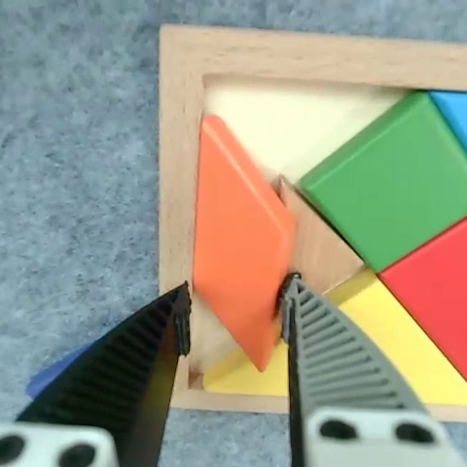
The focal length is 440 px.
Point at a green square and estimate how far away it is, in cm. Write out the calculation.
Pixel: (402, 180)
Edges: (359, 133), (428, 240)
Apparent size = √((428 - 359)² + (240 - 133)²) = 127 px
Physical size ≈ 3.5 cm
Distance = focal length × physical size / apparent size = 440 × 3.5 / 127 = 12.1 cm
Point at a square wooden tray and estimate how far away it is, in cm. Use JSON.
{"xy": [195, 53], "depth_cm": 10.1}
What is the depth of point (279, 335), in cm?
13.9
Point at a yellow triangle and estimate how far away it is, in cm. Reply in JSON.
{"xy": [363, 297], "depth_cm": 12.8}
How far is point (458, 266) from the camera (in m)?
0.124
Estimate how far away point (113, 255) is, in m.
0.135
